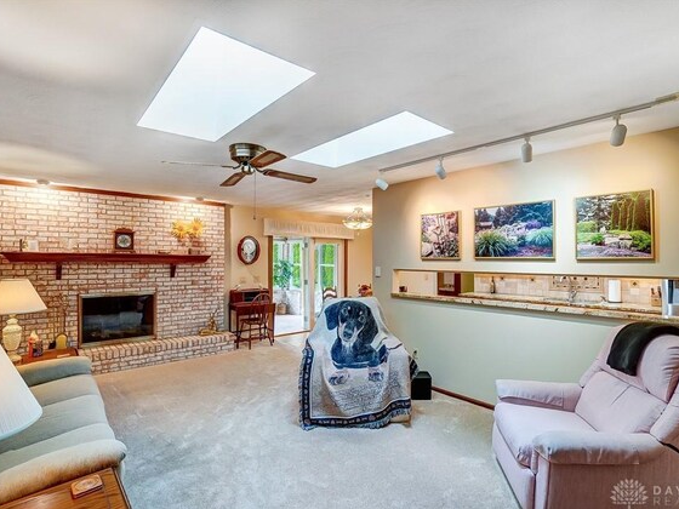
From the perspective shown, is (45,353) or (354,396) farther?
(45,353)

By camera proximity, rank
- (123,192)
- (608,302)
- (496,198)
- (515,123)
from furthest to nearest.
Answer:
(123,192), (608,302), (496,198), (515,123)

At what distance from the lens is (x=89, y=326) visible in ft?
16.6

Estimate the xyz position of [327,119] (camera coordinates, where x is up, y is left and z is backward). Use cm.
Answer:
(89, 7, -238)

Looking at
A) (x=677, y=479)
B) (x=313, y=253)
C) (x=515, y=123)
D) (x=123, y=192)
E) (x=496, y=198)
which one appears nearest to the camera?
(x=677, y=479)

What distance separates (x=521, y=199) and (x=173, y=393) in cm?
407

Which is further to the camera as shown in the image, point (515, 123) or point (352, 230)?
point (352, 230)

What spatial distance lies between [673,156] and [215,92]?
10.6ft

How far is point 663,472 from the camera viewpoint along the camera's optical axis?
1.70m

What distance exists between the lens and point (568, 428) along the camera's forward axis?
2102 mm

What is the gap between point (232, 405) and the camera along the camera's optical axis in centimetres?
362

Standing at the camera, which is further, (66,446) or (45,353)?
(45,353)

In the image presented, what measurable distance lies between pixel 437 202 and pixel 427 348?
5.40 ft

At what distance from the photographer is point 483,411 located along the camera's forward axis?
11.0 ft

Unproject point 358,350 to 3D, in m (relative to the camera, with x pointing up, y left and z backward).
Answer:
(-0.90, -0.18, -3.37)

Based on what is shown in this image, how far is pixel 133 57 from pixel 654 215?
3.40m

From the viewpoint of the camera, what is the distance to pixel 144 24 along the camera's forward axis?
4.77 feet

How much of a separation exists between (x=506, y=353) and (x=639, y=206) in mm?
1637

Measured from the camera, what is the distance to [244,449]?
2.77 metres

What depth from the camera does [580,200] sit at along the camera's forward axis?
2.87 m

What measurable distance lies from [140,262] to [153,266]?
20cm

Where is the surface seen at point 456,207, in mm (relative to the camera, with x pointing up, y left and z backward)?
(499, -1258, -3783)

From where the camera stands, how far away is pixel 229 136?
2.72 metres
